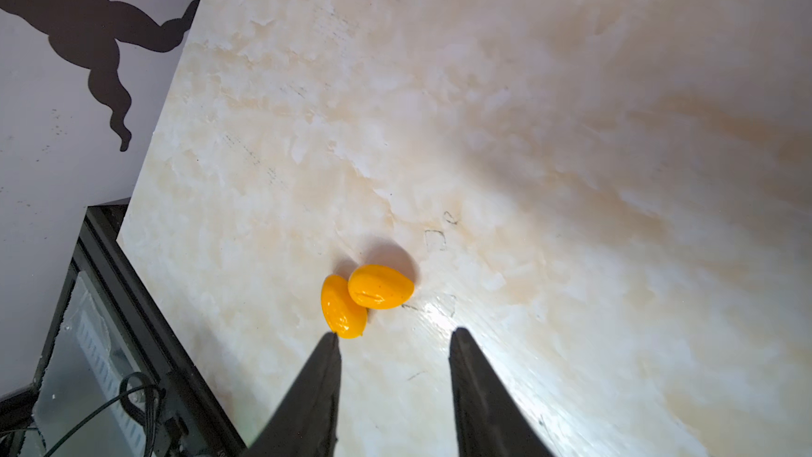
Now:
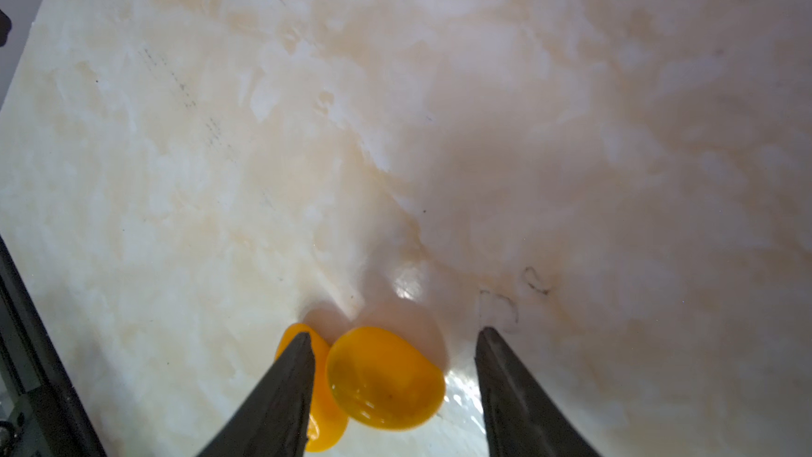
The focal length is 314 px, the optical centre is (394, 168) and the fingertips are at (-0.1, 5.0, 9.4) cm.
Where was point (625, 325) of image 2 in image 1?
[494, 230]
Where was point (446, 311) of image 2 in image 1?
[410, 246]
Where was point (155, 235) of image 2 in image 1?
[242, 247]
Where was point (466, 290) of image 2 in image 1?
[418, 232]
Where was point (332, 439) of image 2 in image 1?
[359, 330]
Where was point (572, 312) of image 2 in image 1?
[469, 230]
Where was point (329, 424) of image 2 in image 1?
[355, 318]
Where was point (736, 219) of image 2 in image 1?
[529, 164]
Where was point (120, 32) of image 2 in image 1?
[210, 128]
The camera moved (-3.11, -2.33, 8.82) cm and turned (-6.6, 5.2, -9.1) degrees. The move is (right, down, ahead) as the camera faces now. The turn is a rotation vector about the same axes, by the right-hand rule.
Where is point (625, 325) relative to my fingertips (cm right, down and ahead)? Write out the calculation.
Match in image 1: (494, 230)
Lens distortion: small
With the camera's turn undone = (494, 230) rotated by (6.6, -5.2, 9.1) degrees = (454, 204)
Shift in x = 454 - 625 = -171 px
Pixels from centre = 454 - 394 = 60 px
Depth = (focal length · move right - pixels from centre · move ahead) / shift = (314 · (-3.11) - 60 · 8.82) / (-171) = (-976.54 - 529.2) / (-171) = -1505.74 / (-171) = 8.8 cm
Right of the camera ≈ 6.5 cm
Down from the camera ≈ 4.2 cm
From the fingertips = (right, down, depth) - fingertips = (6.5, 4.2, 8.8) - (-0.1, 5.0, 9.4) = (6.6, -0.8, -0.6) cm
Between the fingers? no
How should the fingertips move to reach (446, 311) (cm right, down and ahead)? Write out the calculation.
Match in image 1: (410, 246)
Lens distortion: small
With the camera's turn undone = (410, 246) rotated by (6.6, -5.2, 9.1) degrees = (372, 208)
Shift in y = 208 - 311 = -103 px
Pixels from centre = 208 - 168 = 40 px
Depth = (focal length · move down - pixels from centre · move ahead) / shift = (314 · (-2.33) - 40 · 8.82) / (-103) = (-731.62 - 352.8) / (-103) = -1084.42 / (-103) = 10.5 cm
Right of the camera ≈ 1.7 cm
Down from the camera ≈ 4.5 cm
From the fingertips = (right, down, depth) - fingertips = (1.7, 4.5, 10.5) - (-0.1, 5.0, 9.4) = (1.8, -0.5, 1.1) cm
Between the fingers? maybe
